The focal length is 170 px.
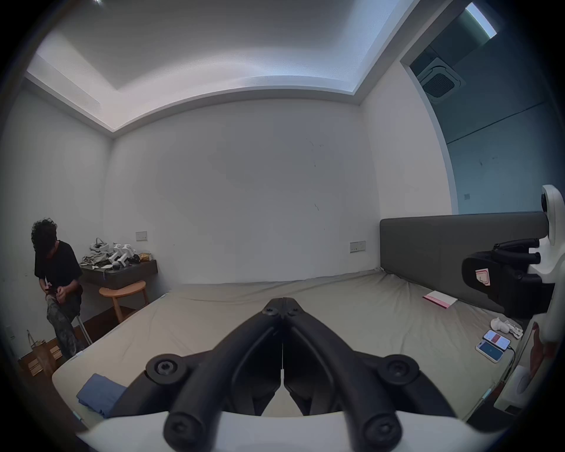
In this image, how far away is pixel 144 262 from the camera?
4.036 ft

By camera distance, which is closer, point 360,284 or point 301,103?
point 360,284

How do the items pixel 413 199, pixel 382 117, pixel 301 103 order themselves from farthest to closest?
1. pixel 301 103
2. pixel 382 117
3. pixel 413 199

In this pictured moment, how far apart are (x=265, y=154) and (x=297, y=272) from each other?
111.7 cm

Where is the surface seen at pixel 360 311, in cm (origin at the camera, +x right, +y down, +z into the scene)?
(43.9, 48.1, 81.0)

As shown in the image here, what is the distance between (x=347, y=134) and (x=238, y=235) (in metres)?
1.50

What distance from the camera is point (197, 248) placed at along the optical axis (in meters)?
1.41

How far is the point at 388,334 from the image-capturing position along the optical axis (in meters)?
0.55

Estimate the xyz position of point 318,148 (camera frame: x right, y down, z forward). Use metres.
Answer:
(0.342, -0.757, 1.481)

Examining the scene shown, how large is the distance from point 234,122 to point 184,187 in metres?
0.81

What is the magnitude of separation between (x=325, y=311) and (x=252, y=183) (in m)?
1.16

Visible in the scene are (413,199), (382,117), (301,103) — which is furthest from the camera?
(301,103)

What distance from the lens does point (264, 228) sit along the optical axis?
1448 mm

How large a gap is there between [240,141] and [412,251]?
69.74 inches

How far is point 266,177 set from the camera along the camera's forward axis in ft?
4.75

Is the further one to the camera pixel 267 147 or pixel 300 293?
pixel 267 147

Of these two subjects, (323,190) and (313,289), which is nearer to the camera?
(313,289)

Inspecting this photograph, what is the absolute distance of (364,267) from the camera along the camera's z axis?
1512 mm

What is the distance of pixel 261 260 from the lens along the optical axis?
1.45 meters

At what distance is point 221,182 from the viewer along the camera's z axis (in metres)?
1.42

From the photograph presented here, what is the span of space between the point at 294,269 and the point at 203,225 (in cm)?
91.7

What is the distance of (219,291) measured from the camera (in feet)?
4.06

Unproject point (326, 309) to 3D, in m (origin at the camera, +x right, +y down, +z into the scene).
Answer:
(0.258, 0.491, 0.891)
